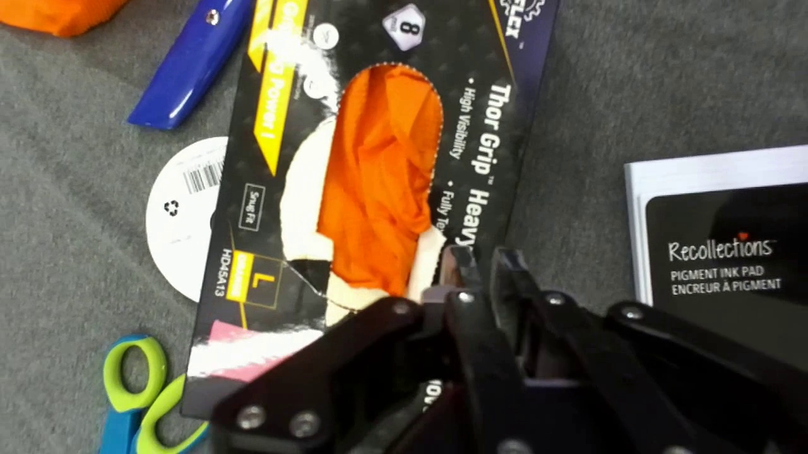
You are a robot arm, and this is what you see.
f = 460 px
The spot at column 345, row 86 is 9.0 centimetres above the table.
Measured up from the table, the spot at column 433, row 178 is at 8.8 centimetres.
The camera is 26.8 centimetres above the table.
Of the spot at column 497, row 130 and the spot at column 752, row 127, the spot at column 497, row 130 is higher.
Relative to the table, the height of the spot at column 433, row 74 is 8.8 centimetres.
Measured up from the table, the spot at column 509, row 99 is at 8.3 centimetres.
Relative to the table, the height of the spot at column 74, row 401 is 0.0 centimetres.
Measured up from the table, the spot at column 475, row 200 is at 8.4 centimetres.
